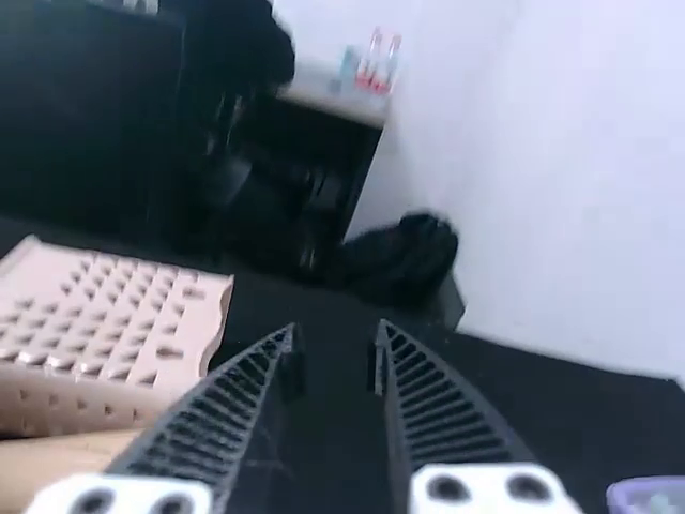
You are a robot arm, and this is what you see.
straight-line distance the spot at pixel (471,372) to the purple tray @ (648,495):
16.7 cm
sensor-to-purple tray @ (648,495) distance:
38.9 cm
depth separation the spot at pixel (37,434) to the spot at pixel (367,51):
112.2 cm
